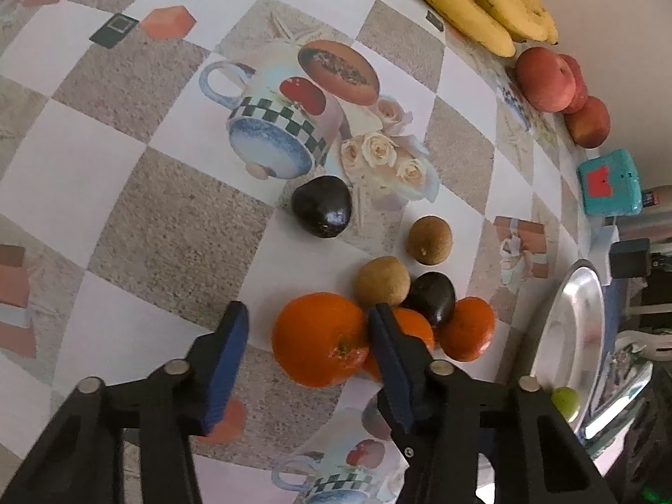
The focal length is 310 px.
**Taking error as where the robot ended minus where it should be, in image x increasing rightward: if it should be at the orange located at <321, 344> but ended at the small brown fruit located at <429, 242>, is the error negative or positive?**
positive

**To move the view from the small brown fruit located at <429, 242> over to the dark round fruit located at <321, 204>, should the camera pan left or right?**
left

